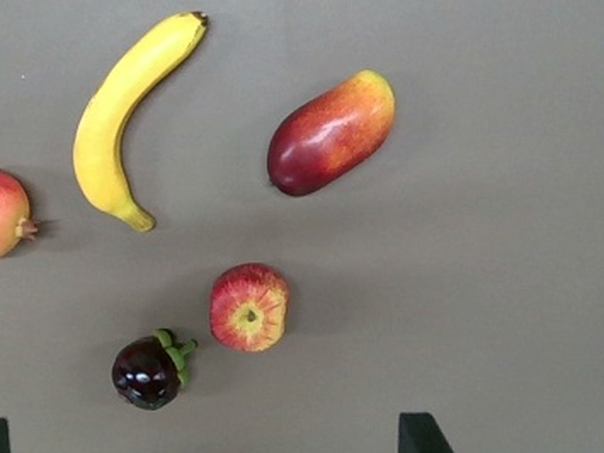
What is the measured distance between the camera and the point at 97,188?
53.2 cm

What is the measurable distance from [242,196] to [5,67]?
23.0 cm

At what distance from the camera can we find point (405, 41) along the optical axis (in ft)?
1.804

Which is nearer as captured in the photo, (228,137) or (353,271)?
(228,137)

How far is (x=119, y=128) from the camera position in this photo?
20.72 inches

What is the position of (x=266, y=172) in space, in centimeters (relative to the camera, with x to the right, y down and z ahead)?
(-3.2, -4.7, 57.0)

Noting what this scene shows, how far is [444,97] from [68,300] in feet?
1.235

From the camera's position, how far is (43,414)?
0.614 metres

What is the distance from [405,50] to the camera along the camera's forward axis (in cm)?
55.2

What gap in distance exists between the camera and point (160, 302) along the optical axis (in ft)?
1.948

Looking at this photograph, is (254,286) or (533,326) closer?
(254,286)

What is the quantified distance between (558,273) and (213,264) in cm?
30.8

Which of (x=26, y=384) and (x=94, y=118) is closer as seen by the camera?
(x=94, y=118)

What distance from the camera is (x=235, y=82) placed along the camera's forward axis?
54.9 cm

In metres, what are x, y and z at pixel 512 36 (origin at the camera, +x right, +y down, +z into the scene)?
(0.175, -0.159, 0.554)

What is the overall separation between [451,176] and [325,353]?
0.641ft

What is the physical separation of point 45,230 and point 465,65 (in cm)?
39.1

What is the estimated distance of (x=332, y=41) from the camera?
0.546 metres

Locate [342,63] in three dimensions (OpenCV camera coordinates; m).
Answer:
(0.034, -0.137, 0.551)

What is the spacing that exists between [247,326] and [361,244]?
0.422ft

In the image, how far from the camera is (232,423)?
2.057 ft

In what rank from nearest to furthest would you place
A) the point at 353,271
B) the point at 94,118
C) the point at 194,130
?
the point at 94,118, the point at 194,130, the point at 353,271

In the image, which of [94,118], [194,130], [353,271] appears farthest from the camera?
[353,271]
